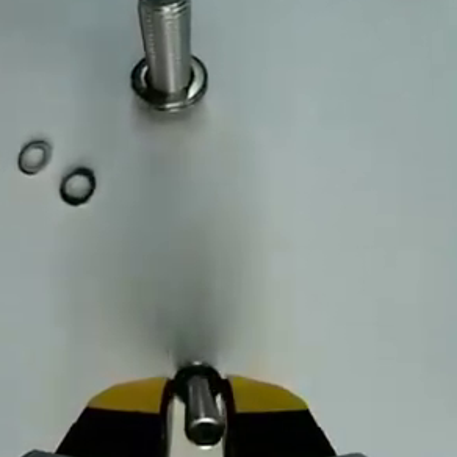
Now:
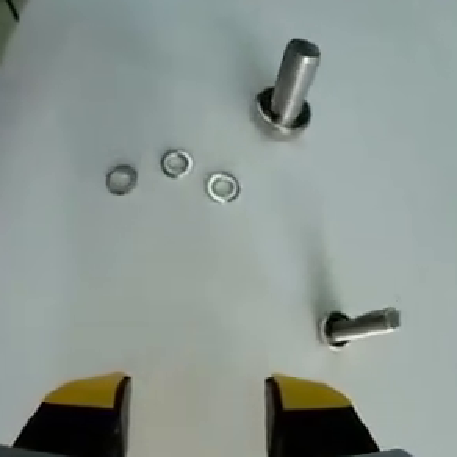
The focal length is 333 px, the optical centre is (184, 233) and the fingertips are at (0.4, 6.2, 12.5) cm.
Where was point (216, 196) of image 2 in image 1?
[71, 196]
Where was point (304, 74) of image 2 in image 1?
[172, 29]
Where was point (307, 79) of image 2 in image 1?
[179, 35]
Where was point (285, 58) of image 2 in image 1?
[144, 11]
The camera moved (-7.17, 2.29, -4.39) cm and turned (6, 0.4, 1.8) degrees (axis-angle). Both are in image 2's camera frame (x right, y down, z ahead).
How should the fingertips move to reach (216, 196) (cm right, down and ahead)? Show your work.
Match in image 1: (71, 196)
Lens distortion: small
Corrected for the turn = (71, 196) rotated by (-6, -0.4, -1.8) degrees = (68, 235)
Parallax in x = 68 - 216 = -148 px
Pixels from centre = 68 - 184 = -116 px
Depth = (focal length * move right - pixels from centre * move ahead) / parallax = (333 * (-7.17) - (-116) * (-4.39)) / (-148) = (-2387.61 - 509.24) / (-148) = -2896.85 / (-148) = 19.6 cm
Right of the camera = (x - centre x) * depth / focal length = (216 - 184) * 19.6 / 333 = 1.9 cm
Down from the camera = (y - centre y) * depth / focal length = (196 - 233) * 19.6 / 333 = -2.2 cm
Offset = (right, down, depth) - fingertips = (1.9, -2.2, 19.6) - (0.4, 6.2, 12.5) = (1.5, -8.4, 7.1) cm
Is that point where the fingertips would close? no
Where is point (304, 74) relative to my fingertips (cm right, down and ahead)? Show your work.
Match in image 1: (172, 29)
Lens distortion: too large to triangulate
Estimated depth ≈ 15.5 cm
Right of the camera ≈ 6.4 cm
Down from the camera ≈ -8.5 cm
Offset = (right, down, depth) - fingertips = (6.4, -8.5, 15.5) - (0.4, 6.2, 12.5) = (6.0, -14.7, 3.0) cm
Is that point where the fingertips would close? no
